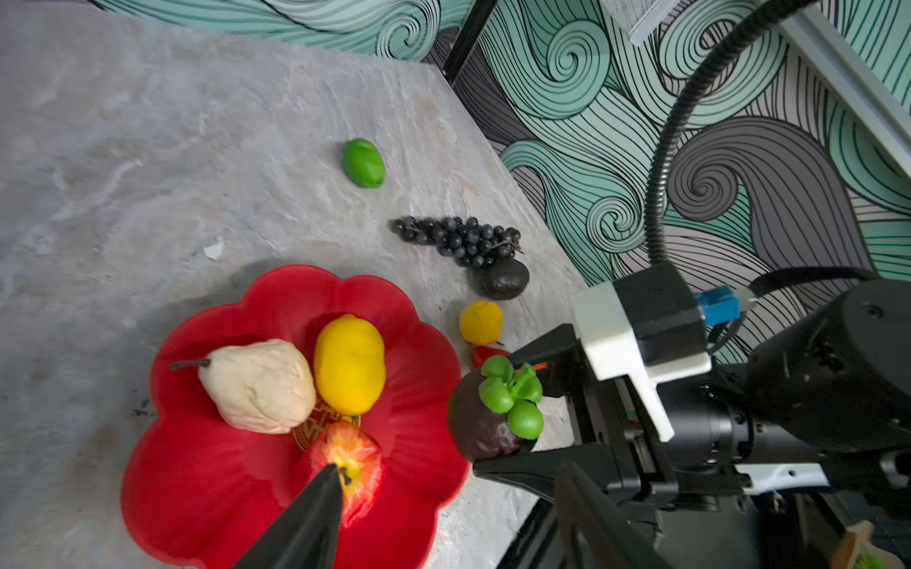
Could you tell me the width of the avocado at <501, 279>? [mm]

Best guess: 51 millimeters.

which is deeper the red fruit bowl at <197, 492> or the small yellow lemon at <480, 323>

The small yellow lemon lies farther out.

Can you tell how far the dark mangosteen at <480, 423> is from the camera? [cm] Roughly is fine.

Estimated at 19 centimeters.

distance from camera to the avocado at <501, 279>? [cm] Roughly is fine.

The avocado at <501, 279> sits about 44 centimeters away.

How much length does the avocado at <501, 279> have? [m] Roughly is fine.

Roughly 0.08 meters.

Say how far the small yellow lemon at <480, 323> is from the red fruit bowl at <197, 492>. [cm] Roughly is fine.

About 29 centimeters, straight-line.

